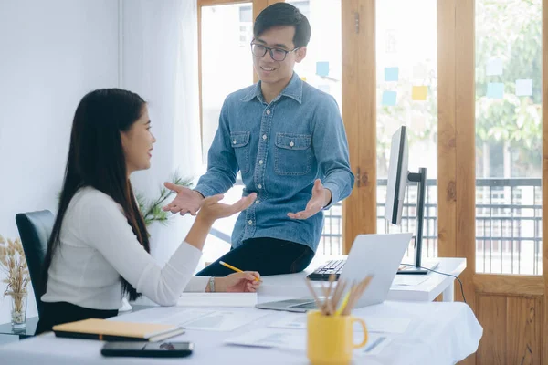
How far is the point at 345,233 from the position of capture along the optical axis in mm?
3748

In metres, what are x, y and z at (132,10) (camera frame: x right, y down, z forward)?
(-0.85, -1.04, 4.06)

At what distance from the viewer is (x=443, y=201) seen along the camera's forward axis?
3578 mm

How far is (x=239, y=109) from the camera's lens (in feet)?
7.50

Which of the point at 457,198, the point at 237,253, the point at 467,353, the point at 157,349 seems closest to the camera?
the point at 157,349

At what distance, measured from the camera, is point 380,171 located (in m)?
3.70

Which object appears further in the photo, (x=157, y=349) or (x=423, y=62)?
(x=423, y=62)

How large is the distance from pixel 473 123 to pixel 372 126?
1.75 feet

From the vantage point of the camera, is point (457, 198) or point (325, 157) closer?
point (325, 157)

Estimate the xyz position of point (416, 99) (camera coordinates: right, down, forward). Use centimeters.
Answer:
(77, -45, 363)

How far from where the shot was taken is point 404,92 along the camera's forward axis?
3674 millimetres

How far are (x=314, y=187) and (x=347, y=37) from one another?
2139 mm

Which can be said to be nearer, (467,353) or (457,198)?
(467,353)

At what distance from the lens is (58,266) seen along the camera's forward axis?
5.08ft

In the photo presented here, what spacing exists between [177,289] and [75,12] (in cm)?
273

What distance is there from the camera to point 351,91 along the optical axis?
372cm

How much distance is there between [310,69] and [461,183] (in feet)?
3.50

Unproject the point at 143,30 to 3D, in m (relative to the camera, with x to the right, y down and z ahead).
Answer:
(-0.78, -0.91, 4.04)

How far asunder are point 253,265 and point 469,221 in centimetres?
188

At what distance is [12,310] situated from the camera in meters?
2.92

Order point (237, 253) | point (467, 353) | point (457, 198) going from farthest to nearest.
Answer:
point (457, 198) > point (237, 253) > point (467, 353)

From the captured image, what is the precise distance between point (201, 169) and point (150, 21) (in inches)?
36.9

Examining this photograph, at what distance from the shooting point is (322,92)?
7.34 feet
